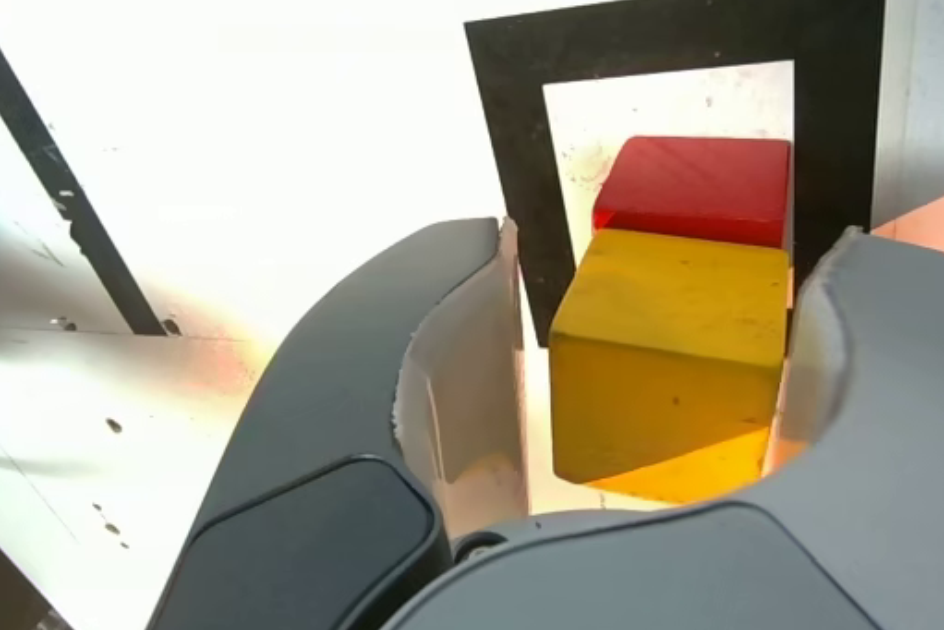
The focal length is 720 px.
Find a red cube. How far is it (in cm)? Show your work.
Location: (691, 187)
Opposite edges: (608, 175), (788, 195)
Size in pixels = √((788 - 608)² + (195 - 175)²) = 181 px
Physical size ≈ 4.0 cm
Depth = focal length × physical size / size in pixels = 720 × 4.0 / 181 = 15.9 cm
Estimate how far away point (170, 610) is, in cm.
6.3
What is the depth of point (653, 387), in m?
0.120
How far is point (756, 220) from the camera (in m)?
0.146
